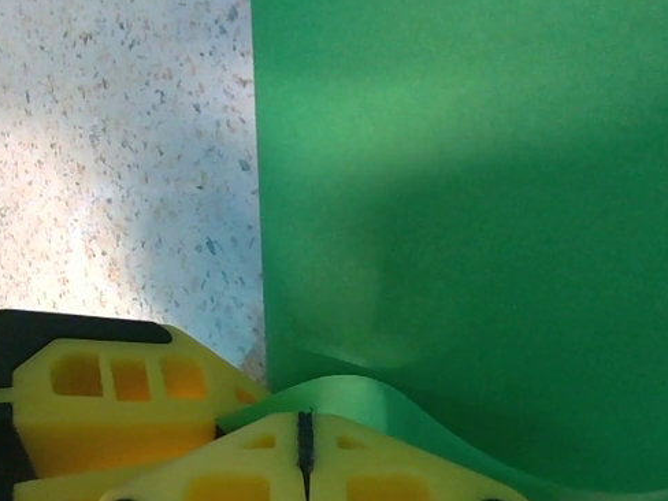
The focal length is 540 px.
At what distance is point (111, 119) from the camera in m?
0.170

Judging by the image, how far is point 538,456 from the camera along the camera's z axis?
89 mm

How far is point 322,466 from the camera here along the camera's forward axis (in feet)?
0.233

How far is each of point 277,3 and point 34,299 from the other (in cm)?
20.4

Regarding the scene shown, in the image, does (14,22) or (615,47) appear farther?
(14,22)

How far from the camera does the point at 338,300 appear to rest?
0.374 feet

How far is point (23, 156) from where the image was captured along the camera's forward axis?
0.229 m

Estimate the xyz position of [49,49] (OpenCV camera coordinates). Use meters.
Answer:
(-0.108, -0.076, 0.194)

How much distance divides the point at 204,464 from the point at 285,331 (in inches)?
2.25

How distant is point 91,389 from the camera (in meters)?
0.111

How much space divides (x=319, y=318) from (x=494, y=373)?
0.041 m

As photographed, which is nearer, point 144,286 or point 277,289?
point 277,289

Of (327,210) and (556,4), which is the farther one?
(327,210)

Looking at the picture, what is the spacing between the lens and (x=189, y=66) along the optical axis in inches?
5.38

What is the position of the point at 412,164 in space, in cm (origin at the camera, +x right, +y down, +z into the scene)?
(1.4, -1.5, 9.7)

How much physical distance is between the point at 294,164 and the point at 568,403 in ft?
0.227

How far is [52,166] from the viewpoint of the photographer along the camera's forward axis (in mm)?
208

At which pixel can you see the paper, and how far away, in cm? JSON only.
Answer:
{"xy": [478, 156], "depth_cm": 8.8}
